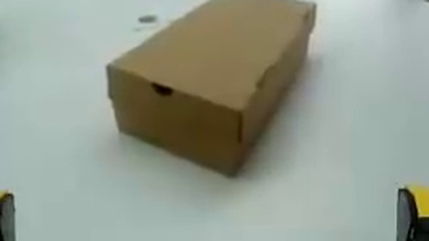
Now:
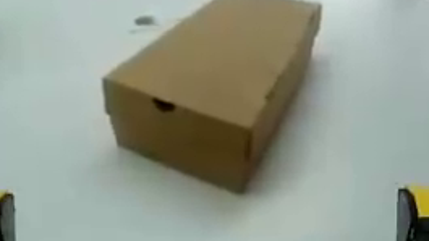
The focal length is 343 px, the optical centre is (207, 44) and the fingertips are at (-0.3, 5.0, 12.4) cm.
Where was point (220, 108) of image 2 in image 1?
[214, 94]
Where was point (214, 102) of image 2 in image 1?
[209, 88]
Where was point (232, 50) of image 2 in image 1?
[229, 43]
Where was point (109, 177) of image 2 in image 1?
[110, 161]
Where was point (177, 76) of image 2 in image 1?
[176, 66]
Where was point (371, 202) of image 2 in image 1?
[360, 187]
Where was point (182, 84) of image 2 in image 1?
[180, 73]
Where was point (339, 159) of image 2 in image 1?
[330, 149]
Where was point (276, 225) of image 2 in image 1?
[266, 208]
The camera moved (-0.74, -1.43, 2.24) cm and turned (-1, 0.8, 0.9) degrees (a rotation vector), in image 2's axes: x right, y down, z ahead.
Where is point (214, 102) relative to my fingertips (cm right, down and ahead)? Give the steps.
In image 1: (209, 88)
Lens distortion: small
Corrected for the turn = (209, 88) rotated by (1, -0.8, -0.9) degrees = (205, 82)
Disparity in y = 82 - 102 = -20 px
Pixels from centre = 82 - 44 = 38 px
Depth = (focal length * move down - pixels from centre * move ahead) / disparity = (343 * (-1.43) - 38 * 2.24) / (-20) = (-490.49 - 85.12) / (-20) = -575.61 / (-20) = 28.8 cm
Right of the camera = (x - centre x) * depth / focal length = (214 - 207) * 28.8 / 343 = 0.6 cm
Down from the camera = (y - centre y) * depth / focal length = (102 - 44) * 28.8 / 343 = 4.9 cm
From the fingertips = (right, down, depth) - fingertips = (0.6, 4.9, 28.8) - (-0.3, 5.0, 12.4) = (0.9, -0.1, 16.4) cm
Would the fingertips close on that exact spot? no
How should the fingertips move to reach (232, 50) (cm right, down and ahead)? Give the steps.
In image 1: (229, 43)
Lens distortion: small
Corrected for the turn = (229, 43) rotated by (1, -0.8, -0.9) degrees = (224, 37)
Disparity in y = 37 - 50 = -13 px
Pixels from centre = 37 - 44 = -7 px
Depth = (focal length * move down - pixels from centre * move ahead) / disparity = (343 * (-1.43) - (-7) * 2.24) / (-13) = (-490.49 - (-15.68)) / (-13) = -474.81 / (-13) = 36.5 cm
Right of the camera = (x - centre x) * depth / focal length = (232 - 207) * 36.5 / 343 = 2.7 cm
Down from the camera = (y - centre y) * depth / focal length = (50 - 44) * 36.5 / 343 = 0.6 cm
From the fingertips = (right, down, depth) - fingertips = (2.7, 0.6, 36.5) - (-0.3, 5.0, 12.4) = (3.0, -4.4, 24.1) cm
Would the fingertips close on that exact spot? no
